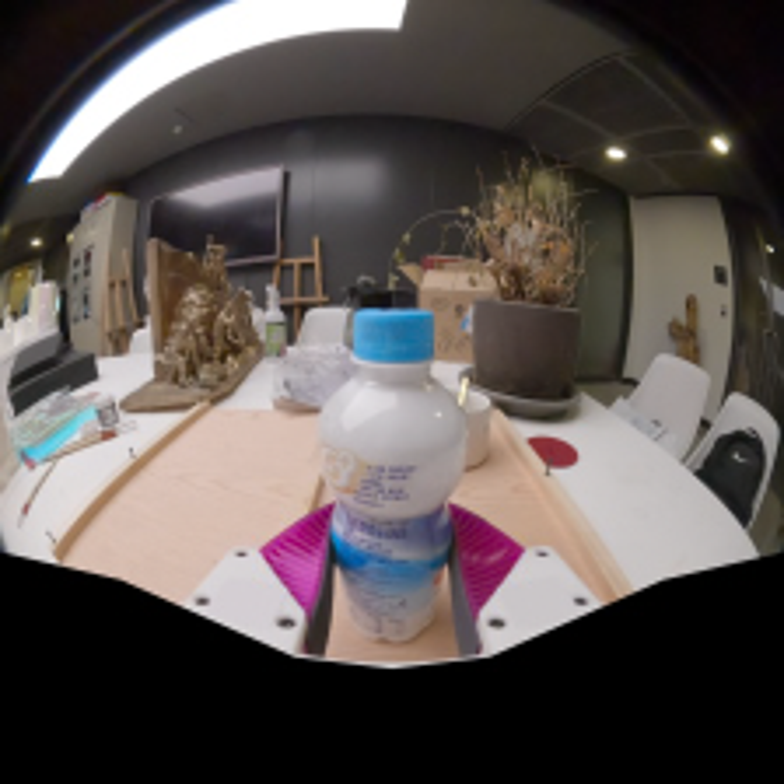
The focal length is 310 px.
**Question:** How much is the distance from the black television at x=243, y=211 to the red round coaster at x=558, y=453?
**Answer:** 109.6 in or so.

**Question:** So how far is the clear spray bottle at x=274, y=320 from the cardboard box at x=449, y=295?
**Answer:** It comes to 20.3 in.

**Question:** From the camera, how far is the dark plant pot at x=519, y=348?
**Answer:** I'd estimate 19.9 in.

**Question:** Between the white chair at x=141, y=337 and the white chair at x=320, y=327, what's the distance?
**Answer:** About 49.3 in, straight-line.

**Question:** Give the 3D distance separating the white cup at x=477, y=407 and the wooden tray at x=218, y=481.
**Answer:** Close to 13.7 in.

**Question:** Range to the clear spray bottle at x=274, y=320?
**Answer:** It's about 32.8 in away.

